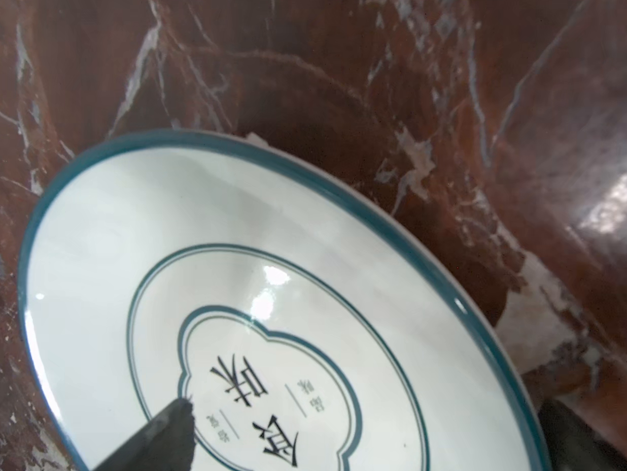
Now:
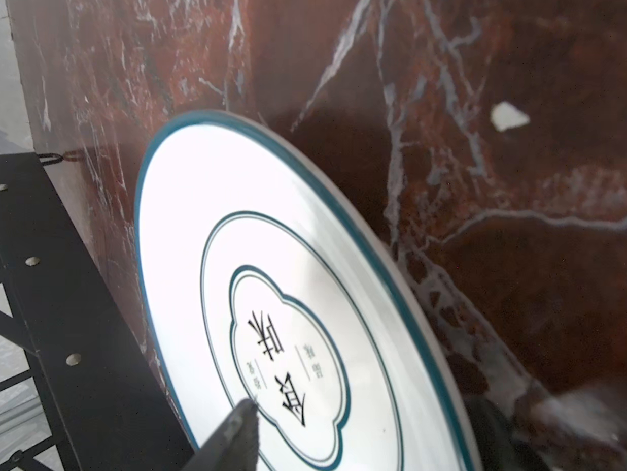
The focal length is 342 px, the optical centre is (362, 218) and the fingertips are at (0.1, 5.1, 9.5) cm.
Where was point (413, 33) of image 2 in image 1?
[184, 81]
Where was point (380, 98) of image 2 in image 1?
[169, 128]
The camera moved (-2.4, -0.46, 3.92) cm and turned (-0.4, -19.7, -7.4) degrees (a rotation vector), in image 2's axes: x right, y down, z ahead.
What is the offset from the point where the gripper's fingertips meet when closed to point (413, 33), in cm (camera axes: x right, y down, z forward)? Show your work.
In image 1: (184, 81)
Lens distortion: small
Corrected for the turn = (184, 81) rotated by (0.4, 19.7, 7.4) degrees = (331, 79)
Shift in x = 331 - 413 = -82 px
Pixels from centre = 331 - 362 = -31 px
Depth = (focal length * move right - pixels from centre * move ahead) / shift = (342 * (-2.4) - (-31) * 3.92) / (-82) = (-820.8 - (-121.52)) / (-82) = -699.28 / (-82) = 8.5 cm
Right of the camera ~ 1.3 cm
Down from the camera ~ -4.3 cm
From the fingertips = (right, down, depth) - fingertips = (1.3, -4.3, 8.5) - (0.1, 5.1, 9.5) = (1.2, -9.4, -1.0) cm
Between the fingers? no
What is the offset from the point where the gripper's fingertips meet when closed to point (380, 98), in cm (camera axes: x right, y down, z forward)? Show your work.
In image 1: (169, 128)
Lens distortion: small
Corrected for the turn = (169, 128) rotated by (0.4, 19.7, 7.4) degrees = (314, 121)
Shift in x = 314 - 380 = -66 px
Pixels from centre = 314 - 362 = -48 px
Depth = (focal length * move right - pixels from centre * move ahead) / shift = (342 * (-2.4) - (-48) * 3.92) / (-66) = (-820.8 - (-188.16)) / (-66) = -632.64 / (-66) = 9.6 cm
Right of the camera ~ 0.5 cm
Down from the camera ~ -3.1 cm
From the fingertips = (right, down, depth) - fingertips = (0.5, -3.1, 9.6) - (0.1, 5.1, 9.5) = (0.4, -8.2, 0.1) cm
Between the fingers? no
